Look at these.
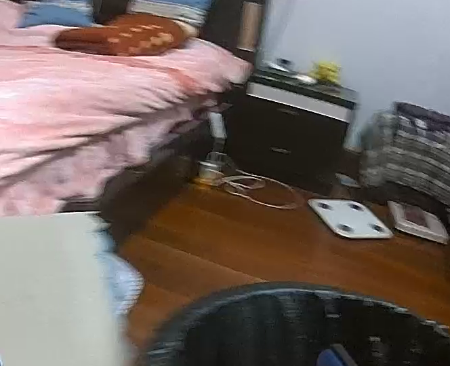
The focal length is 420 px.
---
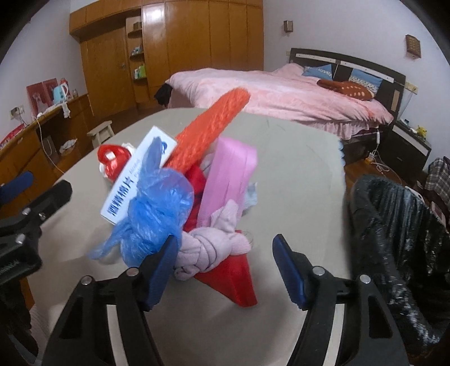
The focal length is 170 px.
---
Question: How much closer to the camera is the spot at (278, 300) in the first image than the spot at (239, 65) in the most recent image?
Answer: 2.37 m

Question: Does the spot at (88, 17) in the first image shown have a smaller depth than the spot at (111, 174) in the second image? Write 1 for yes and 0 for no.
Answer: 0

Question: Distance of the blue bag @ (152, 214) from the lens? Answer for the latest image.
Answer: 0.11 m

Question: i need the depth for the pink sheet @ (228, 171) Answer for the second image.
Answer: 0.16 m

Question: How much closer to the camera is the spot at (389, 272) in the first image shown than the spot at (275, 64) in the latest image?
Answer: 1.18 m

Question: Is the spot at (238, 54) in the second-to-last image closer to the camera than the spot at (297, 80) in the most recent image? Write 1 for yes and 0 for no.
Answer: 0

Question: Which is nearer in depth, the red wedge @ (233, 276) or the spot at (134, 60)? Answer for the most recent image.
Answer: the red wedge @ (233, 276)

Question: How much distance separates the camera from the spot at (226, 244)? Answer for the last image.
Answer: 0.13 m

